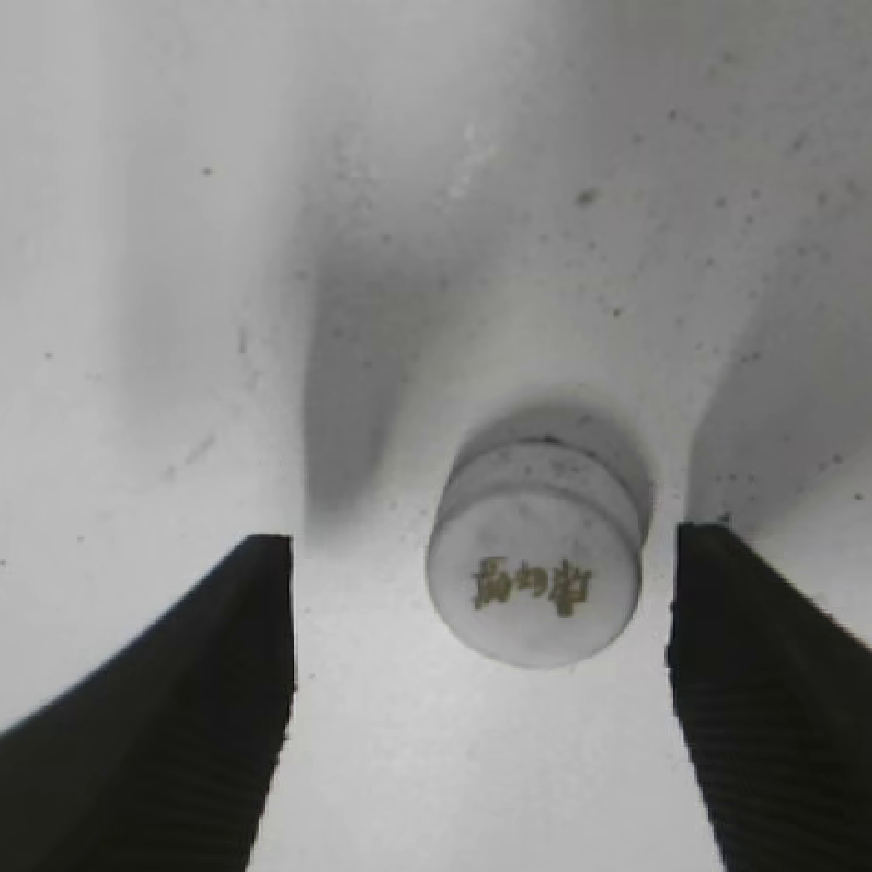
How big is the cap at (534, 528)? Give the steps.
Real size ≈ 2.9 cm
Opposite edges: (534, 440), (534, 666)
Size in the image = 666 - 440 = 226 px
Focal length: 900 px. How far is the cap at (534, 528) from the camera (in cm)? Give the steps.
Depth = focal length · real size / size in the image = 900 · 2.9 / 226 = 11.5 cm
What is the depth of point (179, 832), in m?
0.080
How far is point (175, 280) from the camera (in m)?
0.117
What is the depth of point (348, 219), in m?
0.109
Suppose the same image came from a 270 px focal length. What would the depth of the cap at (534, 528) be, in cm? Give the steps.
Depth = focal length · real size / size in the image = 270 · 2.9 / 226 = 3.5 cm
